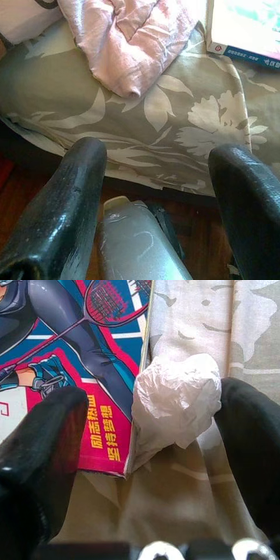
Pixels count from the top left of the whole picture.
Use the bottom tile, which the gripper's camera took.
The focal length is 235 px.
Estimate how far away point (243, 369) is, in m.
0.12
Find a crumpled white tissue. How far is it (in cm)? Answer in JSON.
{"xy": [177, 400], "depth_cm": 8.6}
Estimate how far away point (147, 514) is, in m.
0.12
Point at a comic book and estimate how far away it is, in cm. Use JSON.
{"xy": [55, 356], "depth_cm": 13.2}
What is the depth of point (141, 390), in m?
0.10
